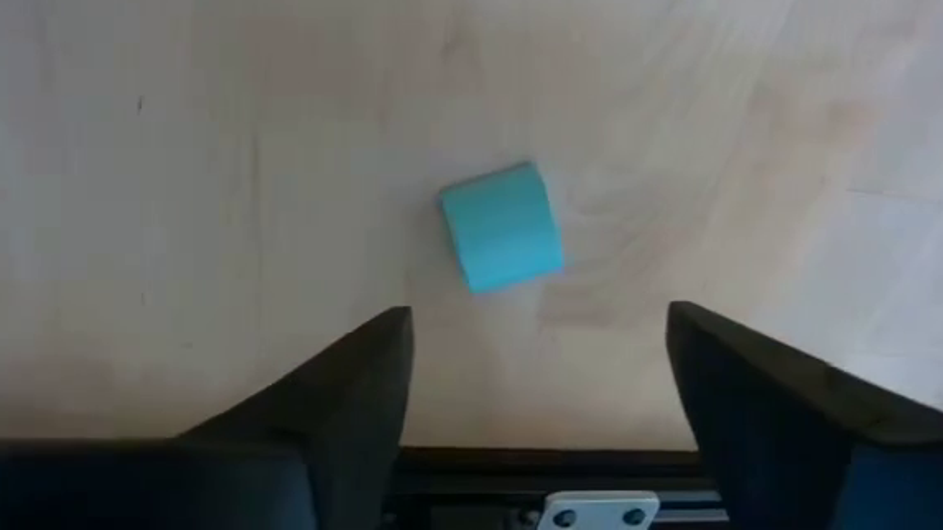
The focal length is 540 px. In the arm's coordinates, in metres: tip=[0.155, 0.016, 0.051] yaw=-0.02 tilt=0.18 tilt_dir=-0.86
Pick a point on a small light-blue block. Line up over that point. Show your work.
Small light-blue block: at (502, 226)
Going straight down, the gripper lands at: (500, 221)
Offset right in the picture: about 0.001 m
Offset up in the picture: about -0.002 m
Picture right, in the arm's axes = (cos(yaw), sin(yaw)) = (cos(-0.02), sin(-0.02)) = (1.000, -0.020)
Picture up, in the arm's axes = (-sin(yaw), cos(yaw)) = (0.020, 1.000)
Move = offset right * picture right + offset up * picture up = 0.001 * (1.000, -0.020) + (-0.002) * (0.020, 1.000) = (0.001, -0.002) m
Goal = tip + move = (0.155, 0.016) + (0.001, -0.002) = (0.156, 0.014) m
Distance to move = sqrt(0.001^2 + (-0.002)^2) = 0.002 m
Lined up to begin with (within 0.02 m)? 0.002 < 0.02, so yes
